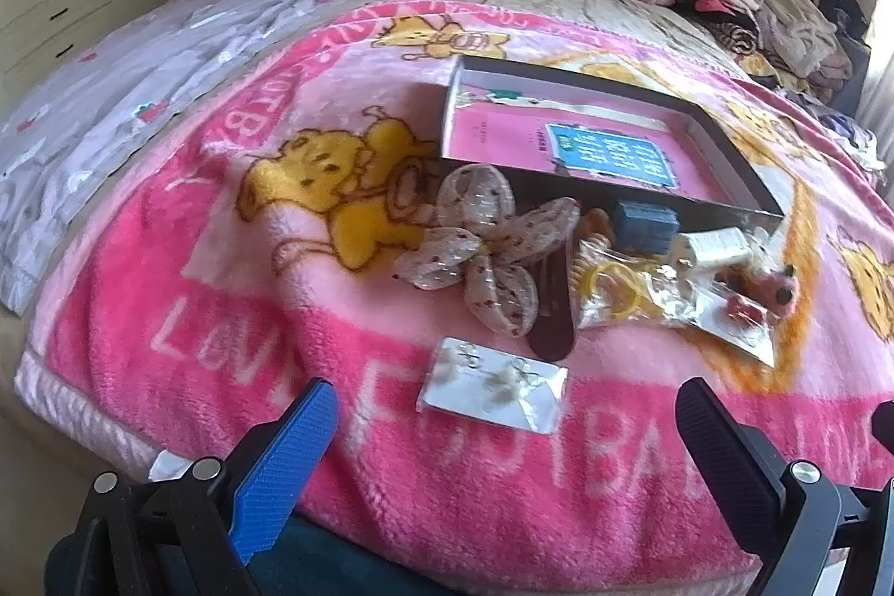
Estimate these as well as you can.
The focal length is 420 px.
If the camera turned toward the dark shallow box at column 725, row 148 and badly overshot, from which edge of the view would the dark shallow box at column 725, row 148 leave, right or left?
left
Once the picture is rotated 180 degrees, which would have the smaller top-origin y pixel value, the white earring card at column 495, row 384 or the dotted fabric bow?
the white earring card
